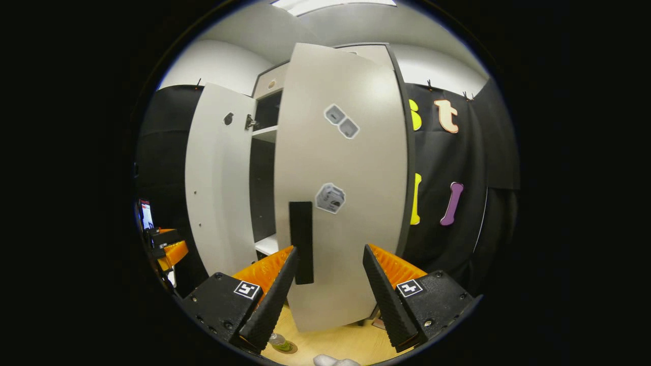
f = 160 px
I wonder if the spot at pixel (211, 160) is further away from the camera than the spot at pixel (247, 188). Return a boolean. False
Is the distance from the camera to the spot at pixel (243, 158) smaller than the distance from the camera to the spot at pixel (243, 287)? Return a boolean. False
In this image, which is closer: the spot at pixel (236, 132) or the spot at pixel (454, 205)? The spot at pixel (236, 132).
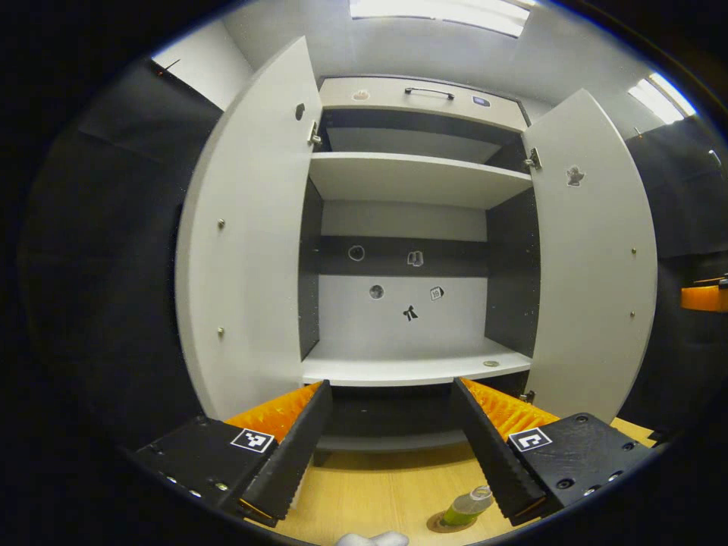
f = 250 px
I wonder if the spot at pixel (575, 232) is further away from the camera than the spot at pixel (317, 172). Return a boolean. False
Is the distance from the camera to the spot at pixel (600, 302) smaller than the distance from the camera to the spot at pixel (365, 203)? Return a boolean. True
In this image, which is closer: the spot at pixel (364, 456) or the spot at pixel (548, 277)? The spot at pixel (548, 277).
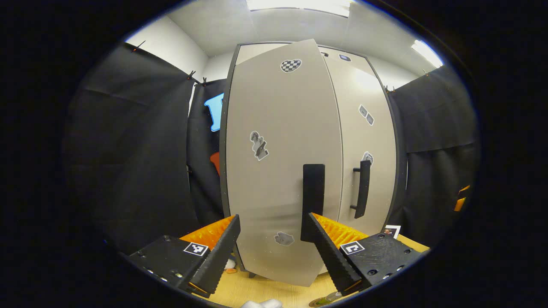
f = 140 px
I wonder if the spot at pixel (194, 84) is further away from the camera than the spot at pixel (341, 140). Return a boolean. True
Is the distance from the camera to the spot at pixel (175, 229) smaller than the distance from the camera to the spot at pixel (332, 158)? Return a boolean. False
